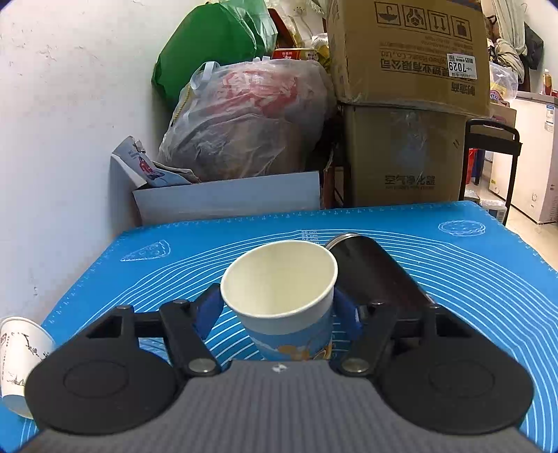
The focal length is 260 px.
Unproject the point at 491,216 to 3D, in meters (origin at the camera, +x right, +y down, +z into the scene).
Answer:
(0.369, -0.020, 0.346)

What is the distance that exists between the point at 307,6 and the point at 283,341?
68.61 inches

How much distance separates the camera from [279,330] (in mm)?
123

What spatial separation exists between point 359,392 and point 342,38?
1.366 ft

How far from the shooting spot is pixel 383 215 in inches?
15.45

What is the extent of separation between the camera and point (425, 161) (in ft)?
1.42

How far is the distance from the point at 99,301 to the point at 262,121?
15.20 inches

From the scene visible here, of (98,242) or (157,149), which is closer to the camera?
(98,242)

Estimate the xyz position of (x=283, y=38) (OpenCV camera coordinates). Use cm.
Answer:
(1.0, -77.1, 85.3)

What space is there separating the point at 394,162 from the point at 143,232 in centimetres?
48.3

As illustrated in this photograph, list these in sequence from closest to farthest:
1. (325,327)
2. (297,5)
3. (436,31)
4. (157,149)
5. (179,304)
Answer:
1. (179,304)
2. (325,327)
3. (436,31)
4. (157,149)
5. (297,5)

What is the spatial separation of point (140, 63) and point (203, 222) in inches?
17.38

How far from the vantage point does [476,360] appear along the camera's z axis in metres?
0.05

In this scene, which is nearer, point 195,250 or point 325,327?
point 325,327

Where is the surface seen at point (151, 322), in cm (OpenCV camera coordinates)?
(-5.0, 3.7, 8.8)

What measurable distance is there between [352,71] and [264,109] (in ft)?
0.58

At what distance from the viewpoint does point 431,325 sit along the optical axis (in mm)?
77

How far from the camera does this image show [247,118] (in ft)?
1.44

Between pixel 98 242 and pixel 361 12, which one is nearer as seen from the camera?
pixel 361 12

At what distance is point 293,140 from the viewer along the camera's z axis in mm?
458

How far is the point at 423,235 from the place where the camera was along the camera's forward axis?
32.6 cm

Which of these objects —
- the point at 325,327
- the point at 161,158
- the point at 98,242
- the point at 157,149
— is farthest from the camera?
the point at 157,149

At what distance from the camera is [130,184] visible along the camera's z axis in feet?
1.57
